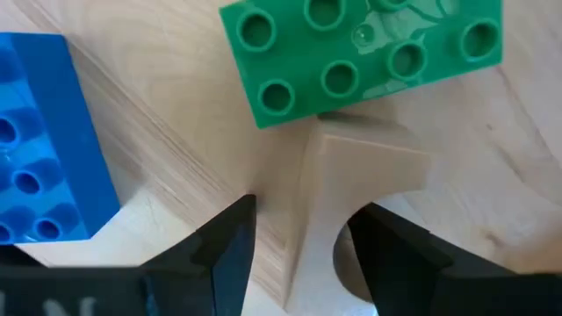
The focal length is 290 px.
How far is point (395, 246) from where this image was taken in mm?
73

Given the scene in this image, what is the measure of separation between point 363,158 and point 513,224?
78 mm

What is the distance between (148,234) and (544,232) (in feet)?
0.516

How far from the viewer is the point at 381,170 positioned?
0.078 metres

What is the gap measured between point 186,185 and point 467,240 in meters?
0.112

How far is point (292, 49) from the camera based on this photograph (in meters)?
0.069

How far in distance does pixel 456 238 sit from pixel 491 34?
7.9 cm

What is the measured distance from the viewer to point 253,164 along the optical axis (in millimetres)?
104

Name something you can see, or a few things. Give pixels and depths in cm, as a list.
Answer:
- small tan block (360, 167): 7.8 cm
- blue block (39, 162): 8.5 cm
- green block (360, 53): 6.8 cm

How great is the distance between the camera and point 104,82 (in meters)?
0.096

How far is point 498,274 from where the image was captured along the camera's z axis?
5.5 centimetres

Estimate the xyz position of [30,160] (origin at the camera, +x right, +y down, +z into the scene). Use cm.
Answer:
(-7.7, 0.1, 8.6)

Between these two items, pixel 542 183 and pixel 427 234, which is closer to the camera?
pixel 427 234

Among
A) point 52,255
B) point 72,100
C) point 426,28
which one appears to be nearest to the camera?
point 426,28

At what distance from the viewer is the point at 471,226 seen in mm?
109

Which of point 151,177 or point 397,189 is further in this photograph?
point 151,177

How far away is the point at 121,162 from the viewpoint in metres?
0.106

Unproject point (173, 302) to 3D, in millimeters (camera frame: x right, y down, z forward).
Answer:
(-15, 20, 38)
